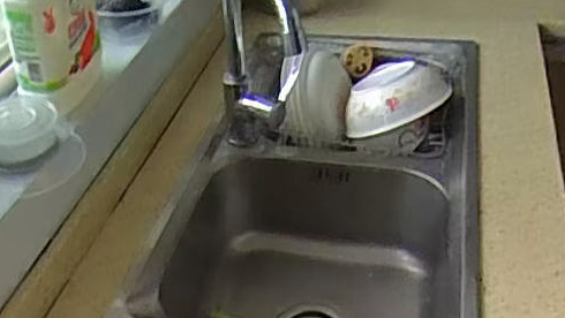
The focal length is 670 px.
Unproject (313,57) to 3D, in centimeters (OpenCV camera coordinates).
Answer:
(5.4, -18.4, 122.2)

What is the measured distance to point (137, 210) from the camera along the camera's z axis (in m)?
0.901

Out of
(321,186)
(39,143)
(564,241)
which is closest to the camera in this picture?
(39,143)

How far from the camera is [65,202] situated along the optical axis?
946 millimetres

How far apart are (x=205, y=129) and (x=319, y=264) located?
11.12 inches

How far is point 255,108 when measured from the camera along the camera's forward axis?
1.022 meters

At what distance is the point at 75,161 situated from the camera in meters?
0.781

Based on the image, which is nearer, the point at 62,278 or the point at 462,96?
the point at 62,278

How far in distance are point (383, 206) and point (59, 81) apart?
50.7cm

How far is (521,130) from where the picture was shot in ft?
3.460

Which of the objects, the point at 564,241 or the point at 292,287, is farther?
the point at 292,287

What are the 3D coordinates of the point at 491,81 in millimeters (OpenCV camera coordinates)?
(344, -129, 1151)

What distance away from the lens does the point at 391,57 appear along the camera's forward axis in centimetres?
122.0

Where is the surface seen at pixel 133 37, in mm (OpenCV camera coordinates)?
(-228, -186, 1009)

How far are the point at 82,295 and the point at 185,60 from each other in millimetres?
439

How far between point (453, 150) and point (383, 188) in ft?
0.389

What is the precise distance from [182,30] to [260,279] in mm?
418

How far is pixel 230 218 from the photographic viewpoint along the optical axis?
1067 millimetres

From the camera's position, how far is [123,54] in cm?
105.0

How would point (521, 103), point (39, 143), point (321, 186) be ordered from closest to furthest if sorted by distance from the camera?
point (39, 143)
point (321, 186)
point (521, 103)

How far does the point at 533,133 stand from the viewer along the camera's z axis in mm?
1056

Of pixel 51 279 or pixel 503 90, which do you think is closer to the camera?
pixel 51 279

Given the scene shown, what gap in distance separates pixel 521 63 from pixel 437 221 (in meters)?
0.420
